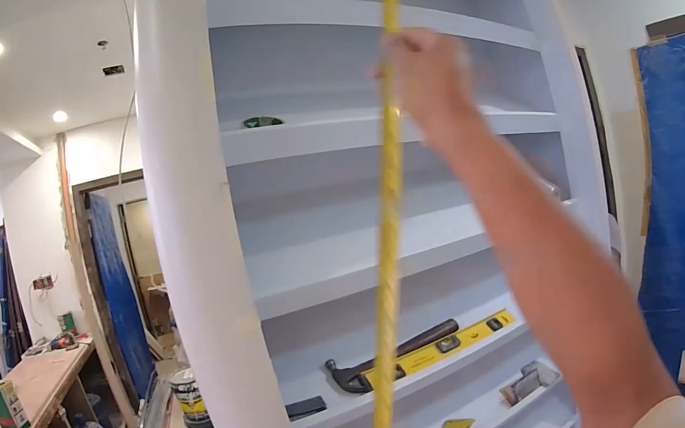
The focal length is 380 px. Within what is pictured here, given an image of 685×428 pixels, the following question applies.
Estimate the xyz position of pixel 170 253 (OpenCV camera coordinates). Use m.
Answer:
(-0.249, 0.055, 0.499)

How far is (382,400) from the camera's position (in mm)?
291

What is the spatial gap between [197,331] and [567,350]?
0.477m

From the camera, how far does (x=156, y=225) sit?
19.84 inches

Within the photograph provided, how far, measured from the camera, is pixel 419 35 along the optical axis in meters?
0.296

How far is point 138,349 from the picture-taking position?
10.720 feet

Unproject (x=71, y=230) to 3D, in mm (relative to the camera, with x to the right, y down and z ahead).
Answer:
(-2391, 121, 2674)

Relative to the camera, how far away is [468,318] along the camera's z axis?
2.846ft

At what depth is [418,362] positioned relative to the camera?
0.759 meters

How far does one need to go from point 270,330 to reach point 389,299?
0.568 meters

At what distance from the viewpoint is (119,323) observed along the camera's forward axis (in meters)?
2.991

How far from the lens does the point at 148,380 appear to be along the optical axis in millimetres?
3260

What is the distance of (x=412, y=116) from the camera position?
0.296m

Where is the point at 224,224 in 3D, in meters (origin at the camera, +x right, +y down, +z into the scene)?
(-0.159, 0.014, 0.487)
